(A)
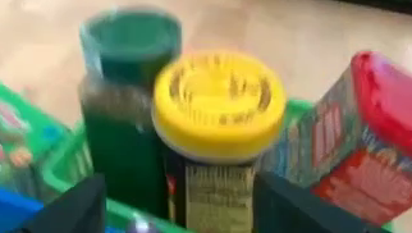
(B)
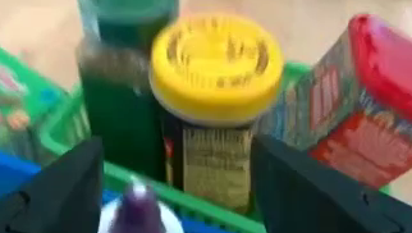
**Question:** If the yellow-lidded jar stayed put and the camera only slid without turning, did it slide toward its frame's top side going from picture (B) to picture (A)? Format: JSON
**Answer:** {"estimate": "yes"}

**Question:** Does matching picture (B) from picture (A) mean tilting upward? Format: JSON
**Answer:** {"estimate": "no"}

